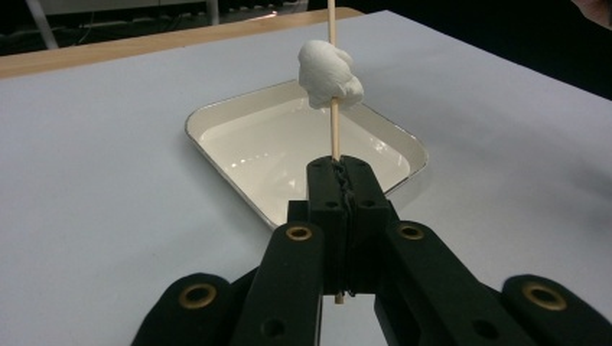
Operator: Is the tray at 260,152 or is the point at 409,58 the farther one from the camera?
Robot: The point at 409,58 is the farther one.
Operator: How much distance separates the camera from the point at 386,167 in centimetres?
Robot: Approximately 25.5 cm.
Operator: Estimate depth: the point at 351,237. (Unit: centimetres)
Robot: Its depth is about 8.0 cm.
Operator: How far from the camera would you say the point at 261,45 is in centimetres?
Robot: Around 40.1 cm.
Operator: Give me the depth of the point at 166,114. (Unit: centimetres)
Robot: 27.2 cm, roughly.
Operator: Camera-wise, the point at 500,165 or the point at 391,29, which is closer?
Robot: The point at 500,165, by the look of it.
